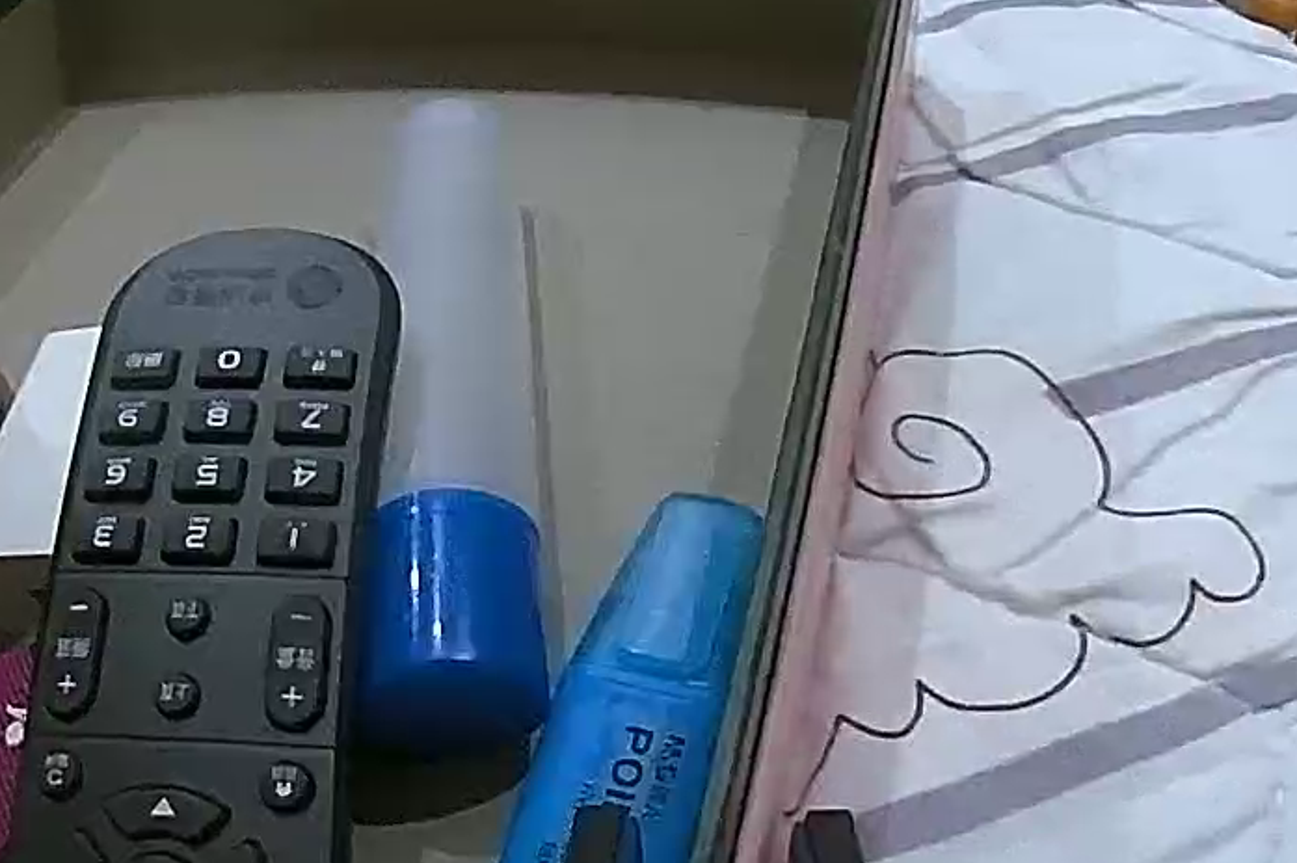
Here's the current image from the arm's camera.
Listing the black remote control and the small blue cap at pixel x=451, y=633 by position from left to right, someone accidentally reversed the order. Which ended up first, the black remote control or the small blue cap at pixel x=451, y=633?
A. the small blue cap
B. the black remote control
A
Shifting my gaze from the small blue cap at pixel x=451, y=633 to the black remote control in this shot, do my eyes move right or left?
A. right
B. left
B
